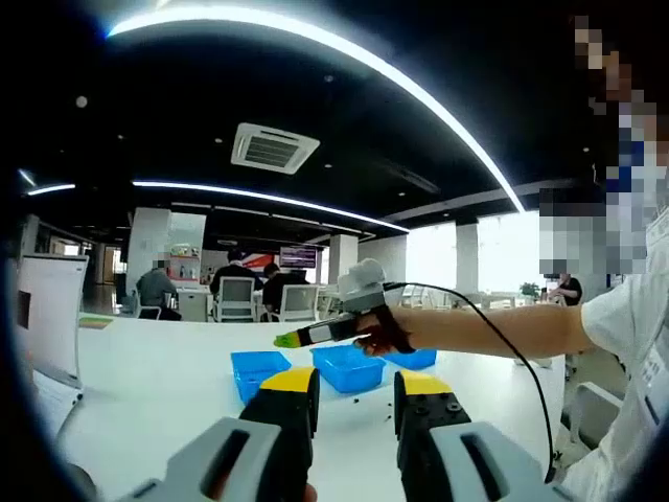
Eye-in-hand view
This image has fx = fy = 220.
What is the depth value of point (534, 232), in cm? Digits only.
335.7
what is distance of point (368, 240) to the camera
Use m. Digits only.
5.814
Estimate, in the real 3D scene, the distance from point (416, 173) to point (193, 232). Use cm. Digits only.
400.2
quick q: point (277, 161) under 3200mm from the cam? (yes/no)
Yes
